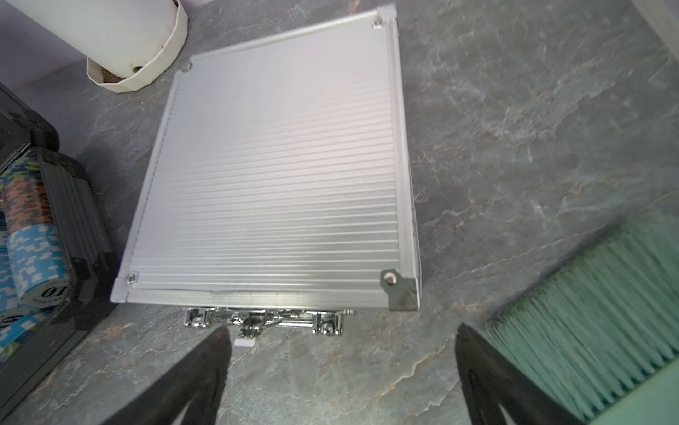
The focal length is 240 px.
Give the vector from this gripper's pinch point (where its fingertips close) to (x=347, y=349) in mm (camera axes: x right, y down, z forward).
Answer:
(5, 50, 86)

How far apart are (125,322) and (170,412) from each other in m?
0.245

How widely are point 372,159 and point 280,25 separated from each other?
260 mm

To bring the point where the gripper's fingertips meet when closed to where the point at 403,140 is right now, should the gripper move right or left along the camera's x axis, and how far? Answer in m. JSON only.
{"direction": "right", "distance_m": 0.039}

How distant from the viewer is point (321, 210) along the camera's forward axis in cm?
15.0

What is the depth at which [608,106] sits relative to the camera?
0.183 meters

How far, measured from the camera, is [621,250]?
5.99 inches

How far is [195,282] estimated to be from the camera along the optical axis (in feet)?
0.503

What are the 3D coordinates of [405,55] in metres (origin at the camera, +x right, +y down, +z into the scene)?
(0.067, -0.145, 0.243)

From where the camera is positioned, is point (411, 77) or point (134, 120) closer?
point (411, 77)

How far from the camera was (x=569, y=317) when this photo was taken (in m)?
0.151

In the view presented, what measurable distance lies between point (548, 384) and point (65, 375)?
1.358ft

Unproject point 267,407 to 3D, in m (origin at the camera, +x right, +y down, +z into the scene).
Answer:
(-0.056, 0.144, 0.184)

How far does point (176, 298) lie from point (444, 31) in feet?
1.037

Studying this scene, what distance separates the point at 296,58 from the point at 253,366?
0.235 meters

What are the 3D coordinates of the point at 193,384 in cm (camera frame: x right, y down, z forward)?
(-4.5, 5.1, 7.3)

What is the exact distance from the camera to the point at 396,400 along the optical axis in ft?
0.540

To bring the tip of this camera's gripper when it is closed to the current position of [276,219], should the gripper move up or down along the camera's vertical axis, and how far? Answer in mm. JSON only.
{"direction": "up", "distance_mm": 44}

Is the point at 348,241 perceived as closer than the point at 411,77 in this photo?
Yes

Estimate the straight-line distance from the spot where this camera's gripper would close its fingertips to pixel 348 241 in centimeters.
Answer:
5.6

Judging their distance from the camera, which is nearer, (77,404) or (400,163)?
(400,163)

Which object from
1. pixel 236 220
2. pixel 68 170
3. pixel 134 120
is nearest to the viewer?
pixel 236 220

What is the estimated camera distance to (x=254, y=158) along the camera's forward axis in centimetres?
17.4

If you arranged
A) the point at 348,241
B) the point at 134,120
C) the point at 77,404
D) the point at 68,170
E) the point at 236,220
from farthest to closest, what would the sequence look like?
the point at 134,120 → the point at 68,170 → the point at 77,404 → the point at 236,220 → the point at 348,241

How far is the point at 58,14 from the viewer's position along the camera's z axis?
0.250m

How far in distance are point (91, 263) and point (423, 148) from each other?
32.7cm

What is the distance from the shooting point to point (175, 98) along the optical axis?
211 mm
